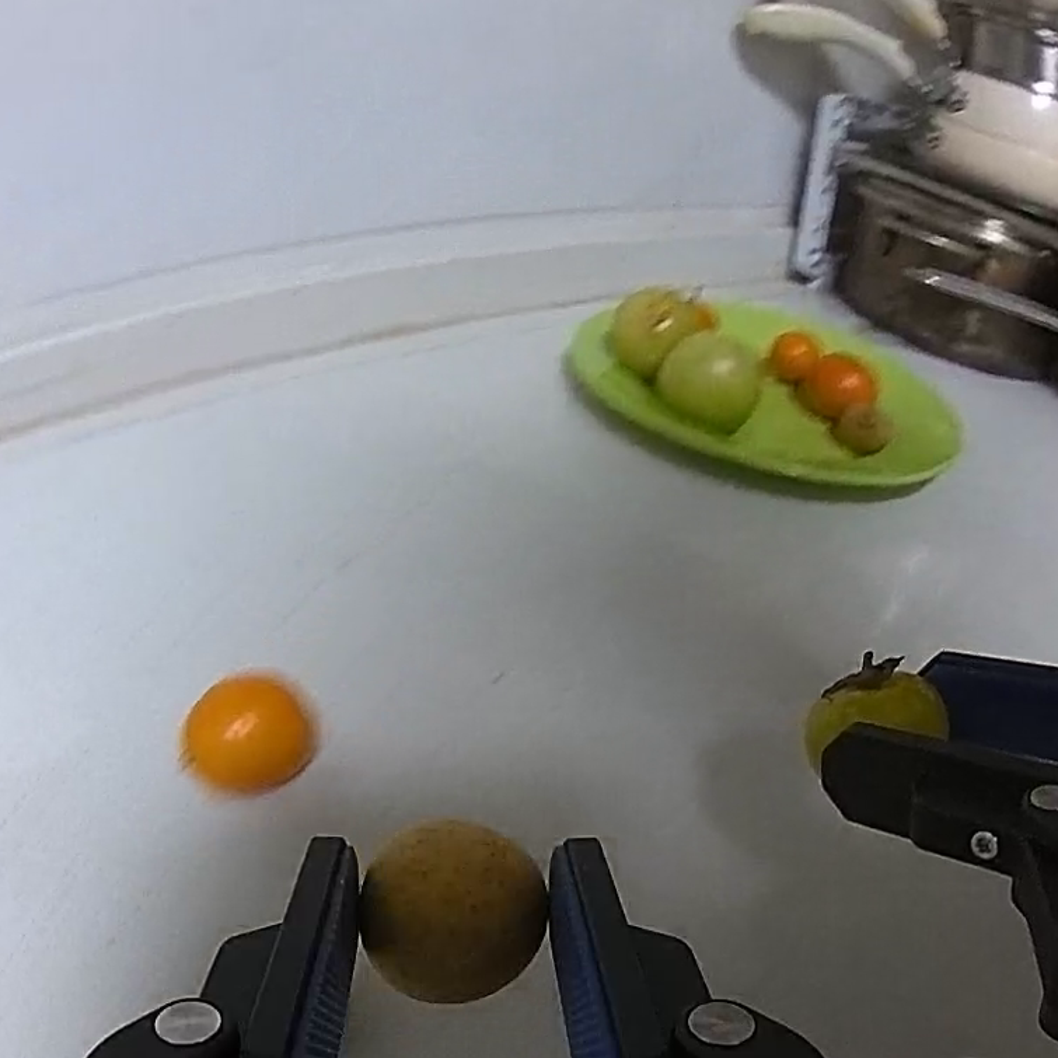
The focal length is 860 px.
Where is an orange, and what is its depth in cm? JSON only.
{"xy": [248, 739], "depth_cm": 22.6}
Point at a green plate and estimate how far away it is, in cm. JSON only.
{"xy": [925, 447], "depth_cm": 39.5}
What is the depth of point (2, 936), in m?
0.200
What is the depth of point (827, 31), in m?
0.446
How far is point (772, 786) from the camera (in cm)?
24.7
